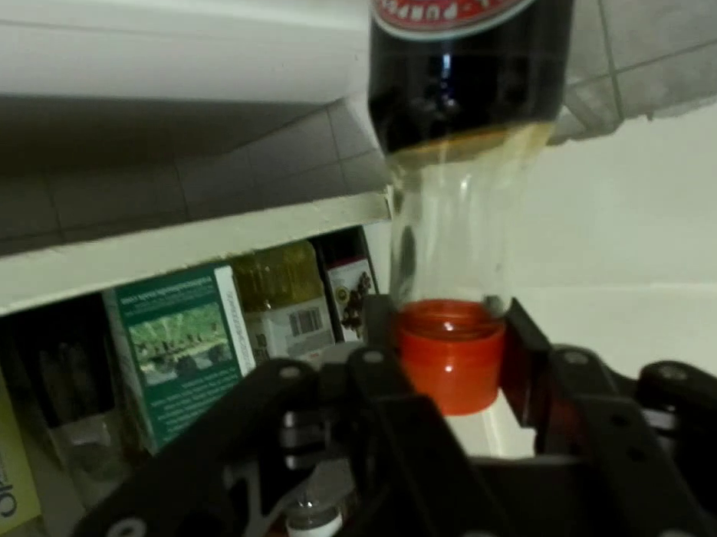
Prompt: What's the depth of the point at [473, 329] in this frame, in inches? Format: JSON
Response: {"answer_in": 5.7}

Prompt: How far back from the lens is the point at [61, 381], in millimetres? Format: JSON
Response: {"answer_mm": 350}

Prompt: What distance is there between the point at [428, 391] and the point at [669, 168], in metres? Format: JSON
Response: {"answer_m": 0.180}

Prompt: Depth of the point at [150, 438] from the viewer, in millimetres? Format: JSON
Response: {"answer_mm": 316}

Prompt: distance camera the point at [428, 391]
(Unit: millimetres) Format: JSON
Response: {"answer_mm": 143}

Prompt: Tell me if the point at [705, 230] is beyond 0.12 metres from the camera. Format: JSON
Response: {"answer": true}

